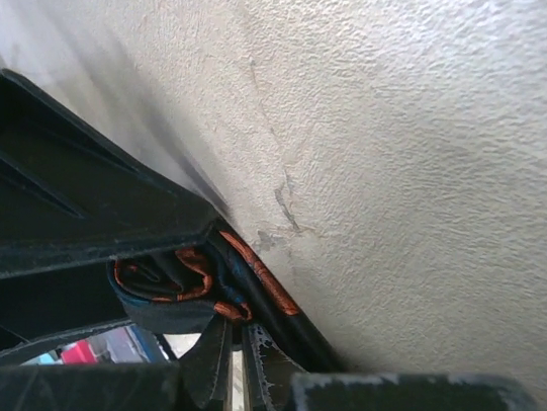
The depth at pixel (139, 103) is 0.163 metres.
Out of pixel (361, 221) and pixel (166, 27), the one further from the camera is pixel (166, 27).
The camera is separated from pixel (22, 232) by 0.117 metres.
Of pixel (143, 71) and pixel (441, 290), the camera is closer to pixel (441, 290).
The depth at pixel (198, 306) is 0.134 metres.
In the real scene, pixel (143, 71) and pixel (198, 306) are separated by 0.080 metres, point to point.
distance from pixel (441, 290) to pixel (139, 103) is roughly 0.128 metres
As the crow flies, pixel (166, 27) to pixel (361, 221) is 0.076 metres.
